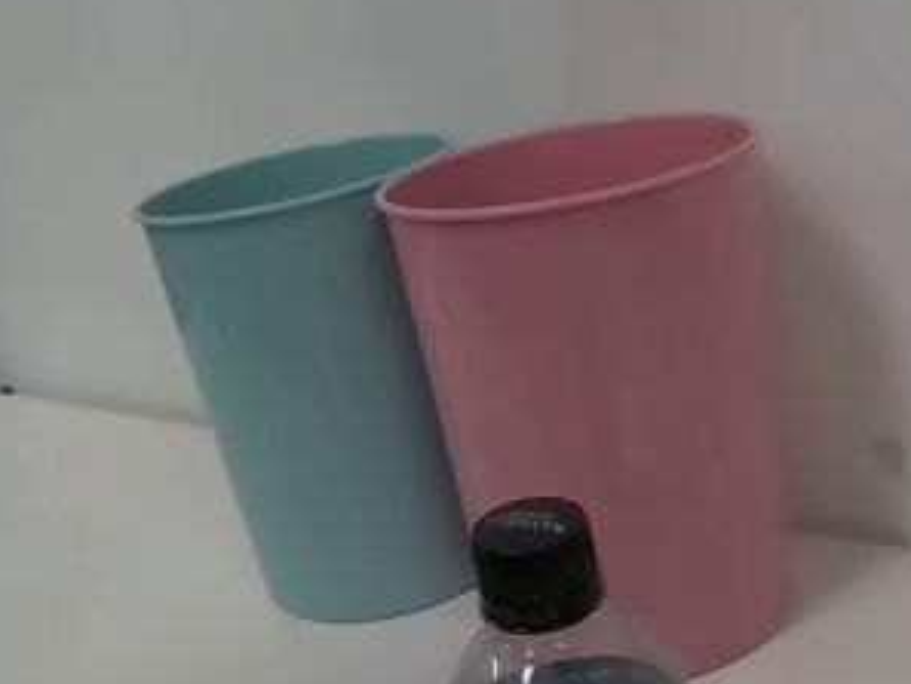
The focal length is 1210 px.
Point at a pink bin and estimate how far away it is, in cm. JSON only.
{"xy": [615, 375], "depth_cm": 46.8}
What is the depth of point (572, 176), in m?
0.581
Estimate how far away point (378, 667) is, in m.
0.585
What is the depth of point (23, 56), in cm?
87.1
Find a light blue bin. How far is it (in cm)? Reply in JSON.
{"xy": [317, 375], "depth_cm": 56.3}
